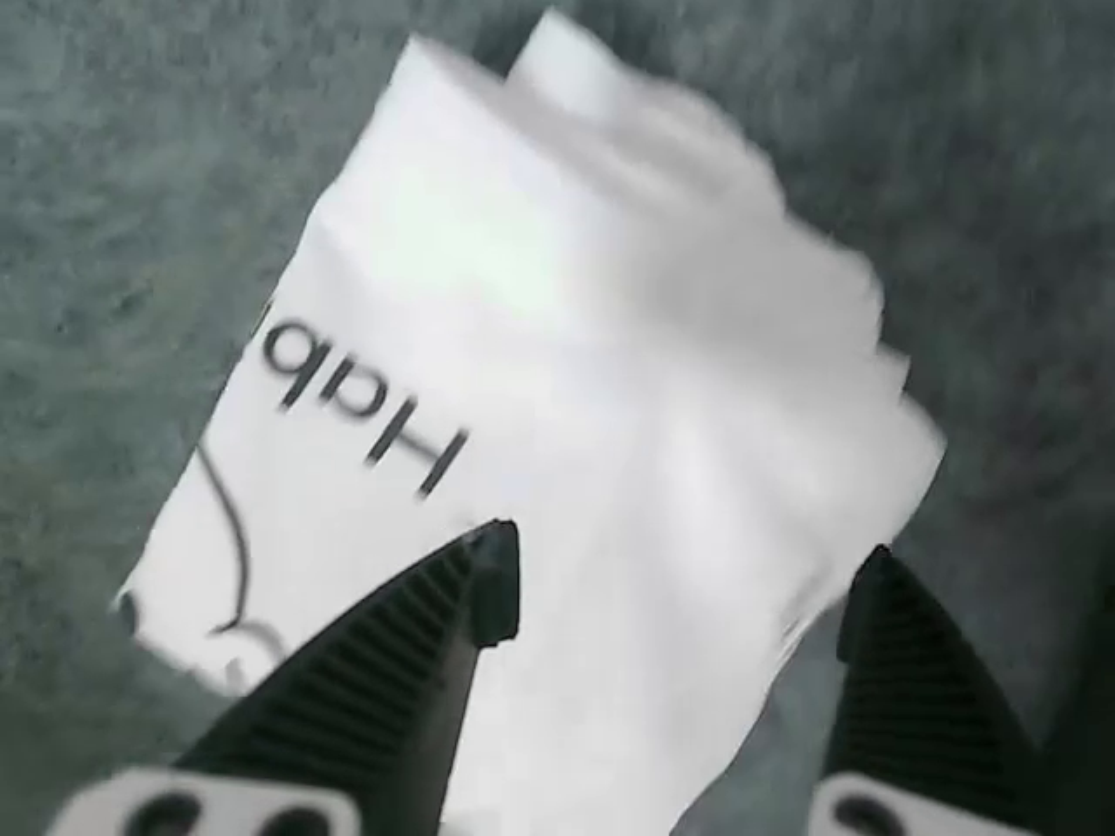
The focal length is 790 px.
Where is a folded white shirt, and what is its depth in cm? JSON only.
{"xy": [575, 330], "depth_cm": 19.7}
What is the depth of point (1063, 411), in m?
0.18
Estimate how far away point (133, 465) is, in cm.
22.8
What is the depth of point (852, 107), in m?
0.18
